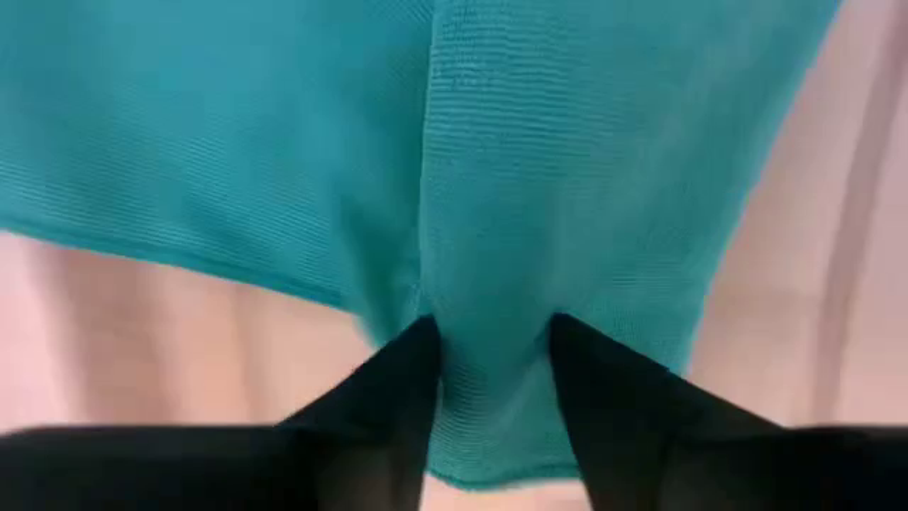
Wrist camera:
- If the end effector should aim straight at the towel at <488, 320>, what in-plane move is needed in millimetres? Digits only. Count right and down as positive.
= -3, -8
